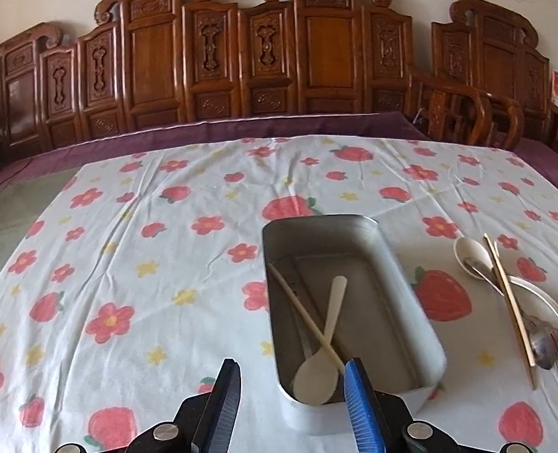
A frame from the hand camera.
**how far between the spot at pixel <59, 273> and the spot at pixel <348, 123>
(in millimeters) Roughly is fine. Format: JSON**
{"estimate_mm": 1029}

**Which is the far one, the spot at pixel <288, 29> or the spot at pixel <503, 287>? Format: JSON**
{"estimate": "spot at pixel <288, 29>"}

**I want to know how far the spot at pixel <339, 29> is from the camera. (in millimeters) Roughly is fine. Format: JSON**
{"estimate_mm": 1173}

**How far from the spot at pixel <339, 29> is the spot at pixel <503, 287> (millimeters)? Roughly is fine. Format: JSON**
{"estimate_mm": 1222}

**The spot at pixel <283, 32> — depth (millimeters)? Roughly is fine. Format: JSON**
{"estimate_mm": 1178}

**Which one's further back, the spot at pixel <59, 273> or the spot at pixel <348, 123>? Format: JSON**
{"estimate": "spot at pixel <348, 123>"}

